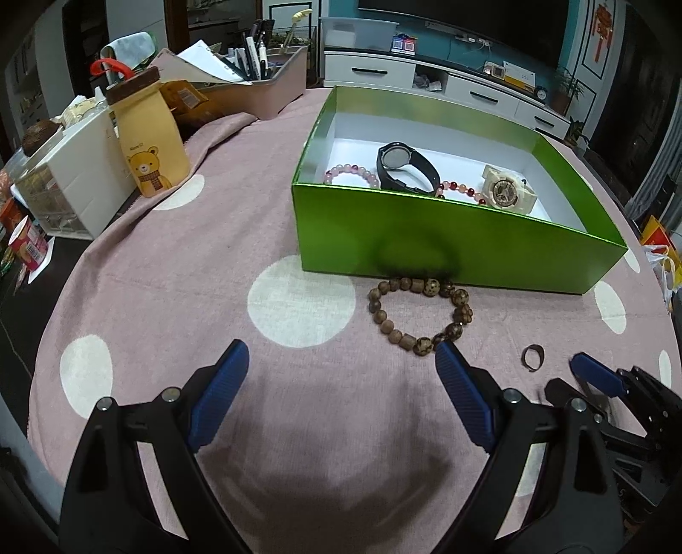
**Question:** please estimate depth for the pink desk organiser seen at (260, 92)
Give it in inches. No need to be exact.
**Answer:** That's 12 inches.

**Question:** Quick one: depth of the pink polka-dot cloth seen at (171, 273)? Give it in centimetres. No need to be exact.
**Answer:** Close to 18 centimetres.

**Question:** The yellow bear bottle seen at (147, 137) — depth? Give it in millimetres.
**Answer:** The depth is 182 millimetres.

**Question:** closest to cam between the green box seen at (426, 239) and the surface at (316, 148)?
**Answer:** The green box seen at (426, 239) is the nearer one.

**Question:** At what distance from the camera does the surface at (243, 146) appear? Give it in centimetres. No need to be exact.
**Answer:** 29 centimetres, roughly.

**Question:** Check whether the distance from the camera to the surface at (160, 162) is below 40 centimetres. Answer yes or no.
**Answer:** yes

